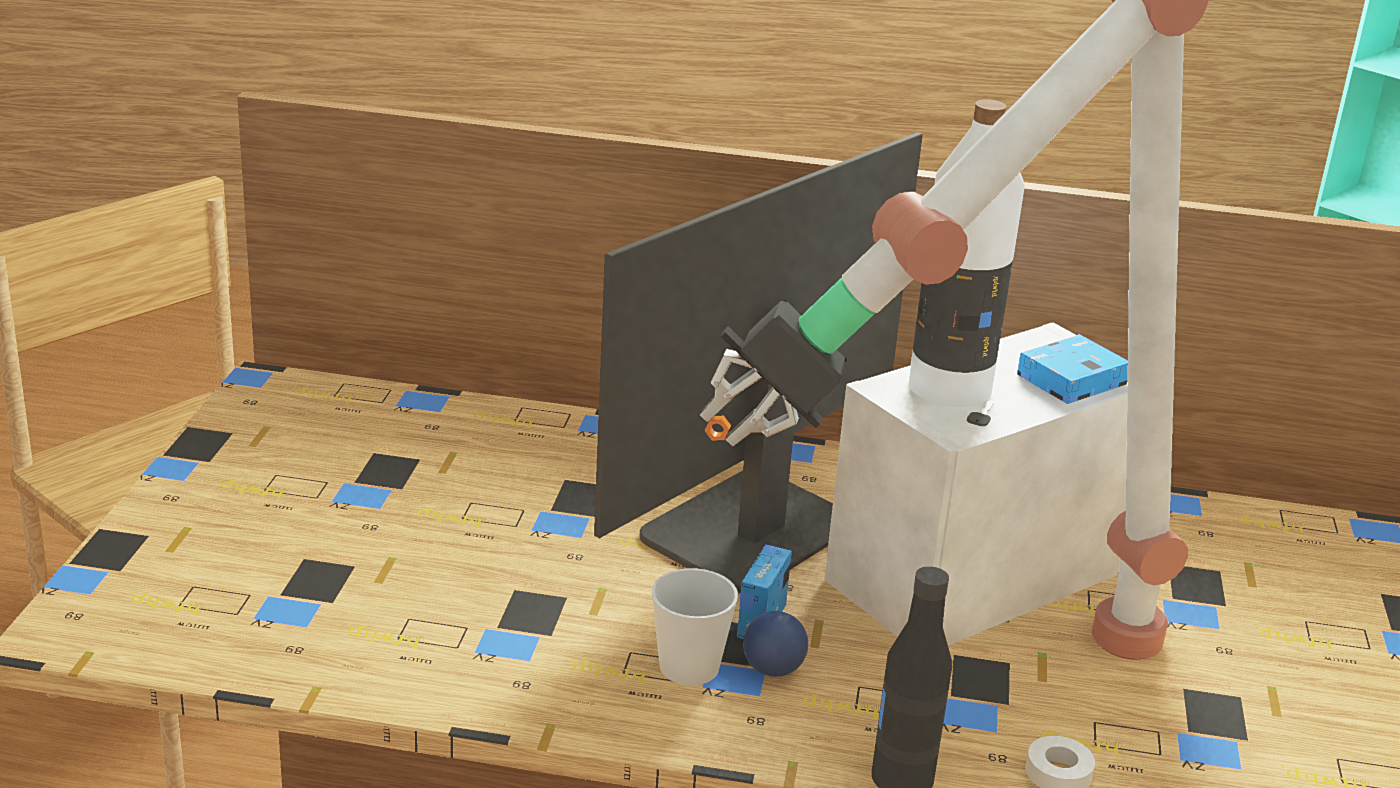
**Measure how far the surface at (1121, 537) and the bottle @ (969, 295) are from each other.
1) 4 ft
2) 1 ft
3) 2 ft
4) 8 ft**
2)

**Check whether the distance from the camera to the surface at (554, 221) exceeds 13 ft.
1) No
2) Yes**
1)

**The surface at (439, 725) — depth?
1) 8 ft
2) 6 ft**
2)

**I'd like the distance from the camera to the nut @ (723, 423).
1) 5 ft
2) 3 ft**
1)

